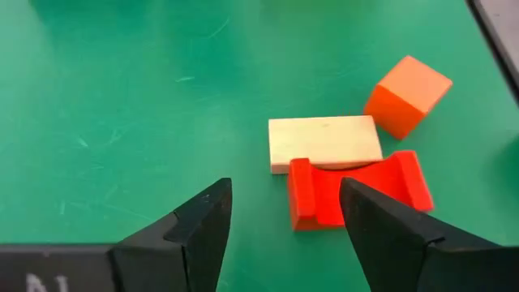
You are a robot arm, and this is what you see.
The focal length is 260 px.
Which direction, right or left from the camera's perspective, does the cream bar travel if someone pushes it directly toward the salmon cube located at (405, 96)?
right

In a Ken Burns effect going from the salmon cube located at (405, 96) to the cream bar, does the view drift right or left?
left

